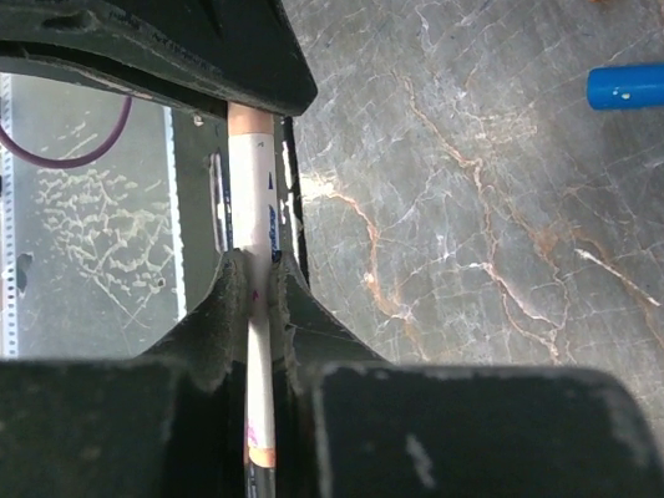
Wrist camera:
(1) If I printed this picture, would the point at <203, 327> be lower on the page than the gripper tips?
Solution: yes
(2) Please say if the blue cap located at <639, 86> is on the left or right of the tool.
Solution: right
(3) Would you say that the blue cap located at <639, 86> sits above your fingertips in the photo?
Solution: yes
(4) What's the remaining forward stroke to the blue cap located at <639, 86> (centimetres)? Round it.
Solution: 7
